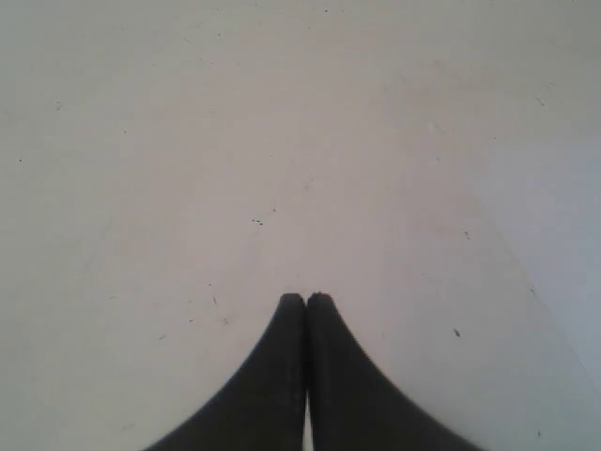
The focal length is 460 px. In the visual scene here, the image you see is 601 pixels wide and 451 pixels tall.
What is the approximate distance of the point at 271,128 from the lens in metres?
0.399

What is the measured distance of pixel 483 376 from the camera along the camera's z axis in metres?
0.231

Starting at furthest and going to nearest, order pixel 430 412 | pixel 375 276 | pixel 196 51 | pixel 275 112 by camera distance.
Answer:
pixel 196 51, pixel 275 112, pixel 375 276, pixel 430 412

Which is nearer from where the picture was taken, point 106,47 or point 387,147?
point 387,147

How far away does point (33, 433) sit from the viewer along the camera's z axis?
8.49 inches

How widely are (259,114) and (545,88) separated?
0.269 metres

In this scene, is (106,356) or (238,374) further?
(106,356)

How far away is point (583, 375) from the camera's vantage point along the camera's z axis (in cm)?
23.1

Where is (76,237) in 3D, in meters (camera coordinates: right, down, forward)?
(-0.147, 0.022, 0.308)

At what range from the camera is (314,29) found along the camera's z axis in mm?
548

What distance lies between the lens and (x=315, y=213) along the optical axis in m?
0.320

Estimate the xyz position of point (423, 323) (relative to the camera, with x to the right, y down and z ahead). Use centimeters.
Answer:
(6.8, 6.5, 25.4)

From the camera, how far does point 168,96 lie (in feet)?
1.457

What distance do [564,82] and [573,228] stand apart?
211mm

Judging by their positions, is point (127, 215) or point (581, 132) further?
point (581, 132)

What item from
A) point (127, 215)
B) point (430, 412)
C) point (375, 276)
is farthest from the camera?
point (127, 215)

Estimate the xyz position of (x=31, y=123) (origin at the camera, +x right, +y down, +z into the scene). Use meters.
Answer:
(-0.237, -0.072, 0.414)

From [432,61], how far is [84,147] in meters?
0.345

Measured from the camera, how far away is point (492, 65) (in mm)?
473

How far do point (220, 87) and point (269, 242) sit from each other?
0.215 metres

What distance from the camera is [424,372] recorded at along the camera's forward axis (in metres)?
0.233

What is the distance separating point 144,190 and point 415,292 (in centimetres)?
20.6

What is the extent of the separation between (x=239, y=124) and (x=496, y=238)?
227 mm
